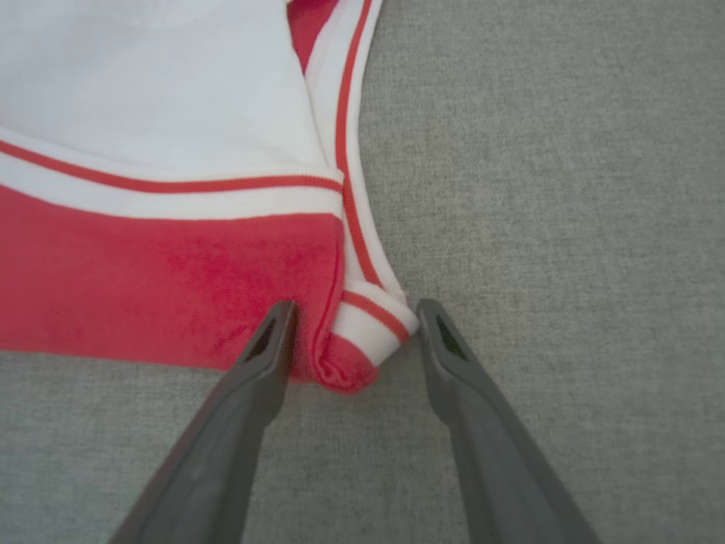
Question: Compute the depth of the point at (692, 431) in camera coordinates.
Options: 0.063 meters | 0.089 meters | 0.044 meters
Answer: 0.089 meters

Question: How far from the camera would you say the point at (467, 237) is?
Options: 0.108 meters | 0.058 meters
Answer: 0.108 meters

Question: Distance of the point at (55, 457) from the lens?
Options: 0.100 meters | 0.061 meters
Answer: 0.100 meters

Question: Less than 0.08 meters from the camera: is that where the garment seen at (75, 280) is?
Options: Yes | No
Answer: No

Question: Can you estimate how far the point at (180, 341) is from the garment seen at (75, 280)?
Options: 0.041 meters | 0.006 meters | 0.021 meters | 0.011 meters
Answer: 0.041 meters

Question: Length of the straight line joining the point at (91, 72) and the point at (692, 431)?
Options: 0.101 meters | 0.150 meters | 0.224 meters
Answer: 0.224 meters

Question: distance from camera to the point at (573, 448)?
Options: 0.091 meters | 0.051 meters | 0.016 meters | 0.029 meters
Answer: 0.091 meters

